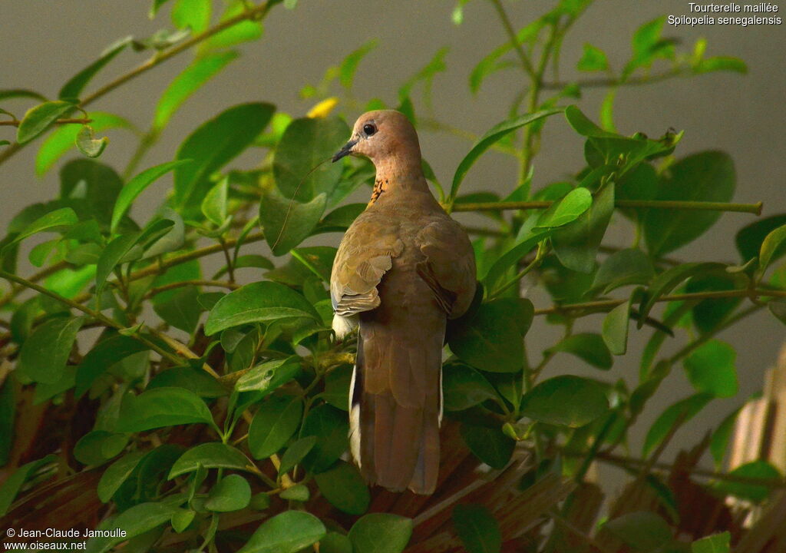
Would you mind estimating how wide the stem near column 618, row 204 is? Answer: 0.5 centimetres
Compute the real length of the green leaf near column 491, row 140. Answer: 8.5 centimetres
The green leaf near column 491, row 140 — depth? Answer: 76.3 centimetres
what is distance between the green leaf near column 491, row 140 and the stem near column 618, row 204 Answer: 9.6 centimetres
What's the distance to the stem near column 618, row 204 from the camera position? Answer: 78.9 centimetres
